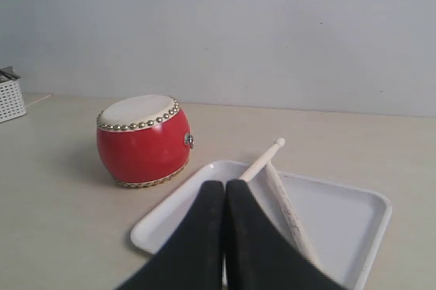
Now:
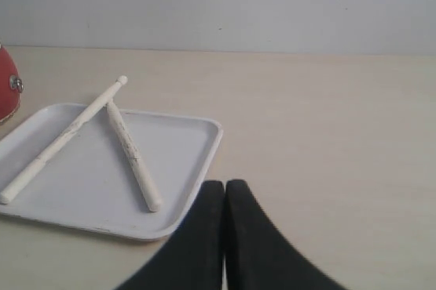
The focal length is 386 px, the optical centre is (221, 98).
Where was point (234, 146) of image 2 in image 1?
[407, 228]
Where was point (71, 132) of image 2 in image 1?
hidden
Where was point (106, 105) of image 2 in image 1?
[265, 166]
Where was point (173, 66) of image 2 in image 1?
[329, 128]
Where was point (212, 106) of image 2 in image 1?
[376, 176]
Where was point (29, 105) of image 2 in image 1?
[196, 159]
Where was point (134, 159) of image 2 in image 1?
[296, 228]
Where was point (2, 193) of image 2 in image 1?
hidden
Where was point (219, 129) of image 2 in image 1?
[387, 205]
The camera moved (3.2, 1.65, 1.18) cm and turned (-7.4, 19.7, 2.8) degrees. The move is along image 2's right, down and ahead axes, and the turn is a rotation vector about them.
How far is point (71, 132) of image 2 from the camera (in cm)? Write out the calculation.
Match in image 1: hidden, so can't triangulate
Depth ≈ 47.0 cm
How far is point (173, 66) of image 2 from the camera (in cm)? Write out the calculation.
Match in image 1: (329, 128)
Lens distortion: small
Corrected for the turn = (329, 128) rotated by (7.4, -19.7, -2.8) degrees = (193, 76)
Parallax in x = 193 - 173 = 20 px
Pixels from centre = 193 - 221 = -28 px
Depth = (focal length * move right - pixels from centre * move ahead) / parallax = (386 * 3.2 - (-28) * 1.18) / 20 = (1235.2 - (-33.04)) / 20 = 1268.24 / 20 = 63.4 cm
